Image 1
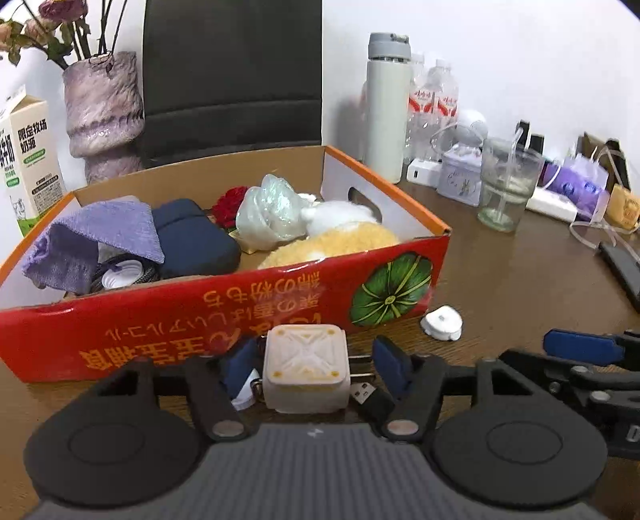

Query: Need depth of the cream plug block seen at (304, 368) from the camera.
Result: 13.7 cm
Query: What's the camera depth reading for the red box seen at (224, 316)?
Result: 14.5 cm
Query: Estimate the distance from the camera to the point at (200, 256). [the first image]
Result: 21.8 cm
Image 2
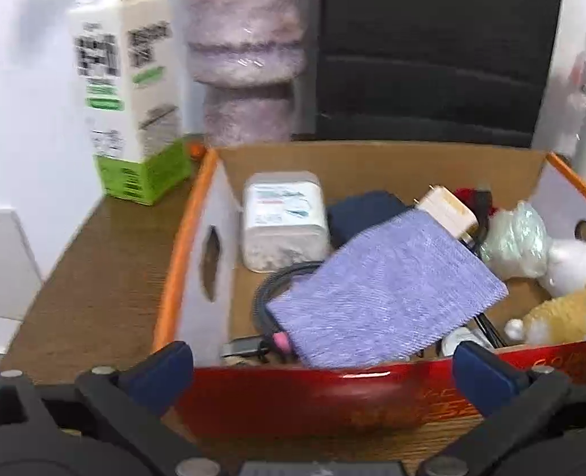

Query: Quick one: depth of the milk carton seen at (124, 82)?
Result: 32.5 cm
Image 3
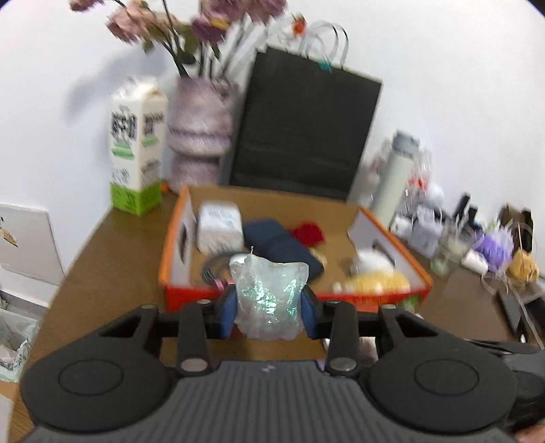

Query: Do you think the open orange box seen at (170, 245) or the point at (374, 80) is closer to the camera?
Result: The open orange box seen at (170, 245)
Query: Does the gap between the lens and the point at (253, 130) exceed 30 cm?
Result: Yes
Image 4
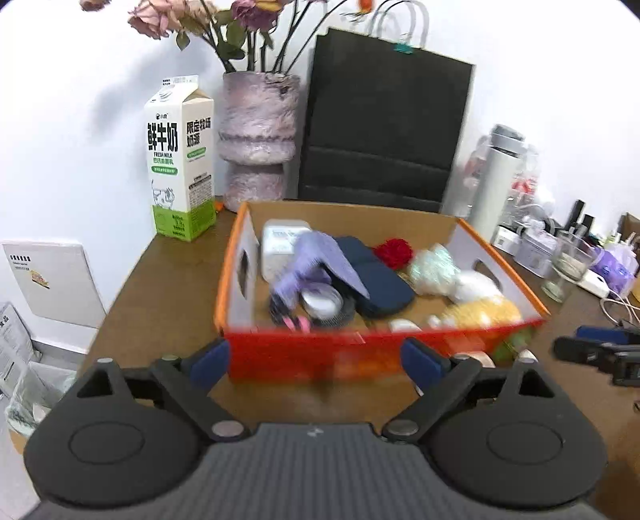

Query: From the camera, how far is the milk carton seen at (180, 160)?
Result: 33.2 cm
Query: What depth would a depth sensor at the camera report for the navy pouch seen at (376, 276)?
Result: 32.9 cm
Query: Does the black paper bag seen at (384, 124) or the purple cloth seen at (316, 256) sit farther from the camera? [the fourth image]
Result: The black paper bag
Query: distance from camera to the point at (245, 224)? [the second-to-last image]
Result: 39.6 cm
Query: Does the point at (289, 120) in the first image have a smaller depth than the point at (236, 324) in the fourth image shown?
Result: No
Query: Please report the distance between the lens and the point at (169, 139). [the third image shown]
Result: 43.4 cm
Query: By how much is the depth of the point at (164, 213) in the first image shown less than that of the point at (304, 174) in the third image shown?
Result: 24.0 cm
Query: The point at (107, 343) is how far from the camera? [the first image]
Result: 13.2 cm
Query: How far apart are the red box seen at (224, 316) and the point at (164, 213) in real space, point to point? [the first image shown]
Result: 17.8 cm
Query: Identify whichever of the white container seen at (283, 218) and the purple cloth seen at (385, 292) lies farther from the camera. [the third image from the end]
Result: The white container
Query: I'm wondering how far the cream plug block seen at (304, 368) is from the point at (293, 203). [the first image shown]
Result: 14.6 cm
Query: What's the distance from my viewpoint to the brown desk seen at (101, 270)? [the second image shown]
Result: 32.9 cm
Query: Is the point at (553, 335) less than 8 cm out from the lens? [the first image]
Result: No
